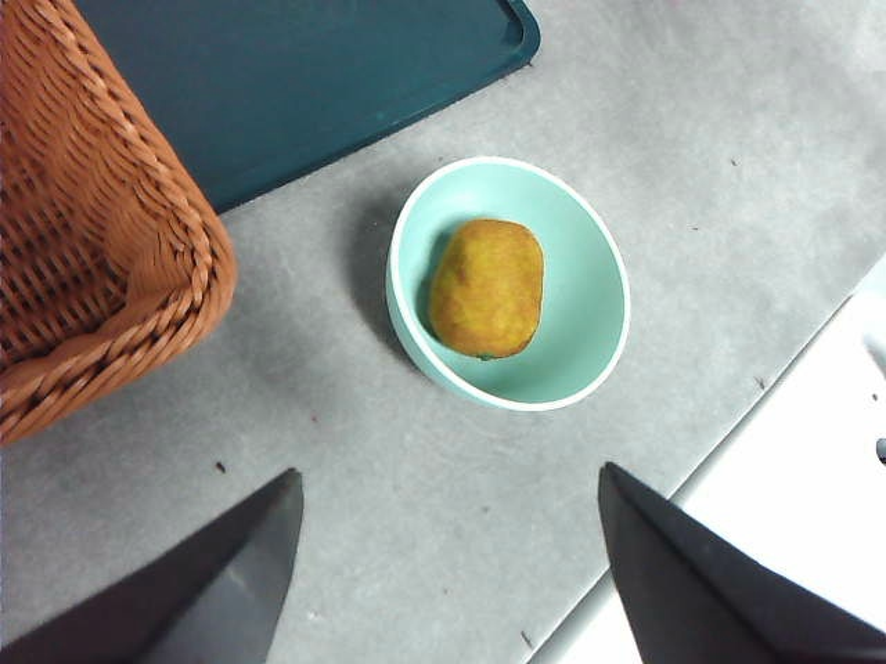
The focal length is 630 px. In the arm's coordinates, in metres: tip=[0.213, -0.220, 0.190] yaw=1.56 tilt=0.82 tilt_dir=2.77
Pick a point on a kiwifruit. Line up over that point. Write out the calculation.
Kiwifruit: at (485, 289)
Spot straight below the gripper: (318, 544)
Offset right in the image ≈ 0.058 m
Offset up in the image ≈ 0.108 m
Image right, in the arm's axes = (cos(yaw), sin(yaw)) = (cos(1.56), sin(1.56)) = (0.011, 1.000)
Image up, in the arm's axes = (-sin(yaw), cos(yaw)) = (-1.000, 0.011)
Move = offset right × image right + offset up × image up = 0.058 × (0.011, 1.000) + 0.108 × (-1.000, 0.011) = (-0.107, 0.059) m
New position = tip + move = (0.213, -0.220) + (-0.107, 0.059) = (0.106, -0.161) m
Length of the move = √((-0.107)² + 0.059²) = 0.122 m
Lined up before the move (within 0.02 m)? 0.122 ≥ 0.02, so no
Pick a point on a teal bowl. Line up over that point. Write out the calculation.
Teal bowl: at (590, 325)
Spot straight below the gripper: (318, 544)
Offset right in the image ≈ 0.119 m
Offset up in the image ≈ 0.103 m
Image right, in the arm's axes = (cos(yaw), sin(yaw)) = (cos(1.56), sin(1.56)) = (0.011, 1.000)
Image up, in the arm's axes = (-sin(yaw), cos(yaw)) = (-1.000, 0.011)
Move = offset right × image right + offset up × image up = 0.119 × (0.011, 1.000) + 0.103 × (-1.000, 0.011) = (-0.102, 0.120) m
New position = tip + move = (0.213, -0.220) + (-0.102, 0.120) = (0.111, -0.100) m
Length of the move = √((-0.102)² + 0.120²) = 0.157 m
Lined up before the move (within 0.02 m)? 0.157 ≥ 0.02, so no
